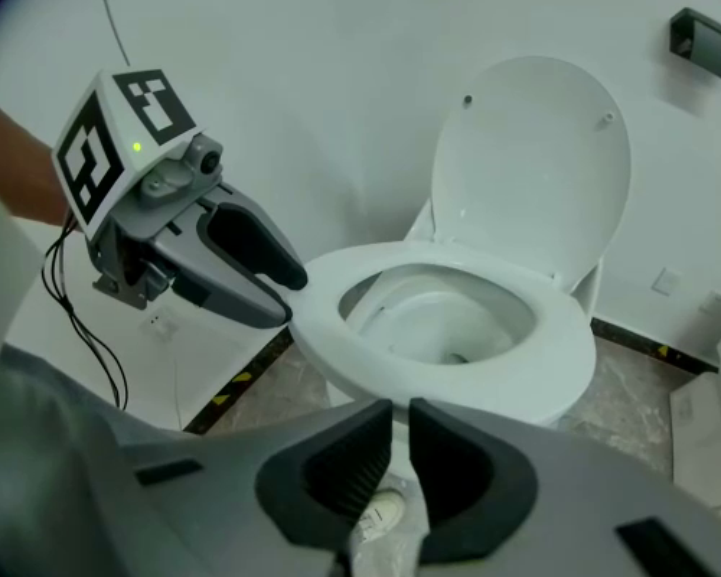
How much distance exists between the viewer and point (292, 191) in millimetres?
736

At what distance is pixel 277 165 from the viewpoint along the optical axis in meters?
0.662

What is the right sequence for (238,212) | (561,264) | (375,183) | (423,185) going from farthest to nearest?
(375,183) > (423,185) > (561,264) > (238,212)

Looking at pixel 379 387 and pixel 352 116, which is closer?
pixel 379 387

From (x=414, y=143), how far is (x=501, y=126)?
45.8 cm

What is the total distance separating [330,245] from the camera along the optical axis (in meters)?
0.968

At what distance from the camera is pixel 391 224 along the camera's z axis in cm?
97.2

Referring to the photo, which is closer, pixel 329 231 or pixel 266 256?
pixel 266 256

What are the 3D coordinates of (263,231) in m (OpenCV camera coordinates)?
(-0.081, -0.047, 0.175)

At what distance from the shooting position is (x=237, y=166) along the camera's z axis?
0.575m

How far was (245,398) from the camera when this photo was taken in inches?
28.79

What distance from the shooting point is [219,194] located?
0.159 meters

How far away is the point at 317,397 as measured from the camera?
0.701m

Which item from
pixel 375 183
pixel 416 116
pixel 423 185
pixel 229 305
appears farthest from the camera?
pixel 375 183

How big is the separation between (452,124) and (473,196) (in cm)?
15.6

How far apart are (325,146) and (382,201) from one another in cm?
33.3

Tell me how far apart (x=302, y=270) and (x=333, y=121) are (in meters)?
0.831

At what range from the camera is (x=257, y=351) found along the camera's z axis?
0.771 meters

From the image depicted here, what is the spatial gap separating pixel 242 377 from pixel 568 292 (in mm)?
979

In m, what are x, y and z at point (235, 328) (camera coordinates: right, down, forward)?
(-0.420, 0.129, 0.691)

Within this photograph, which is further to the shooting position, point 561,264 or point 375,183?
point 375,183

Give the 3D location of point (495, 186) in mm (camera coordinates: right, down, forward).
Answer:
(255, -202, 348)

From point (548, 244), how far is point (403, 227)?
67.9cm
